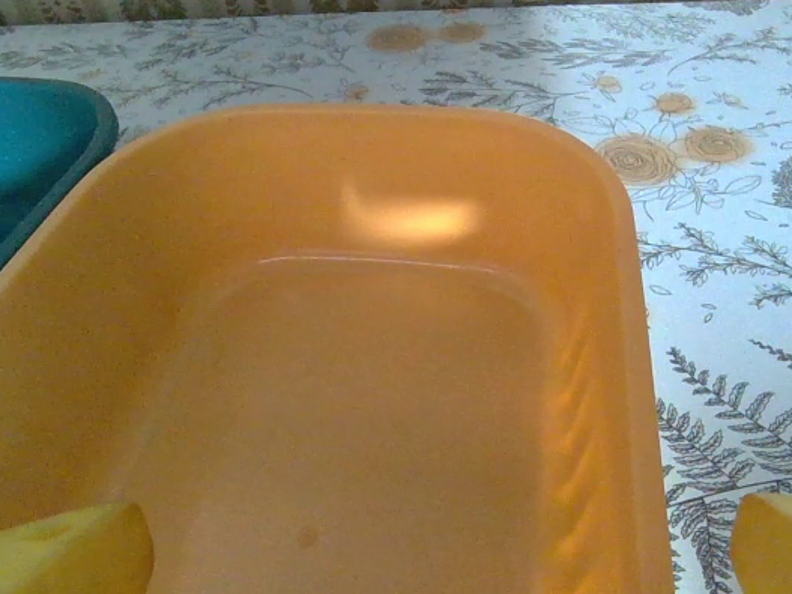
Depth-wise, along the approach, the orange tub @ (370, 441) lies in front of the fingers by 7.9 cm.
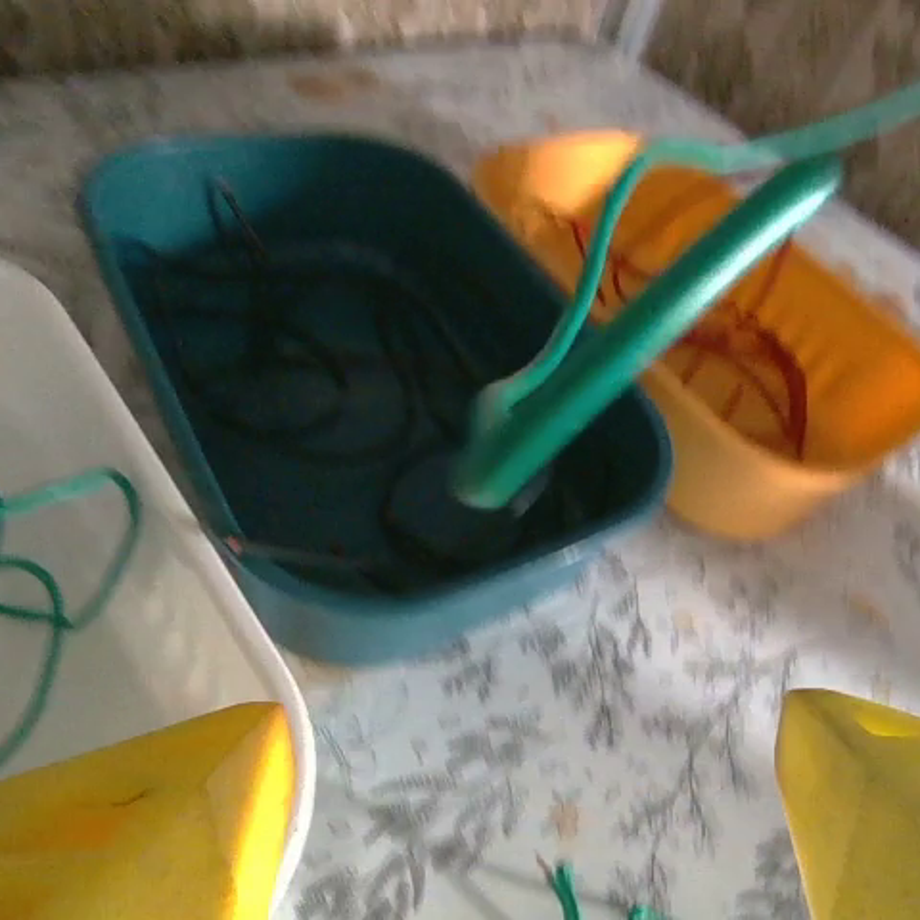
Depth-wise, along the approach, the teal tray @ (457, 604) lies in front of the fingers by 11.1 cm.
